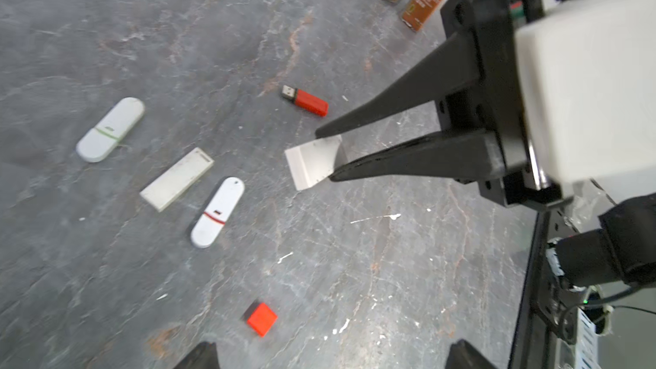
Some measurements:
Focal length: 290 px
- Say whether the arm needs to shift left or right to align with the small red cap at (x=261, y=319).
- left
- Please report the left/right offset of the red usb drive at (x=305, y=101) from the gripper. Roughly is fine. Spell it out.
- left by three centimetres
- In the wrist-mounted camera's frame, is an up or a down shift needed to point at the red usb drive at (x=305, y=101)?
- up
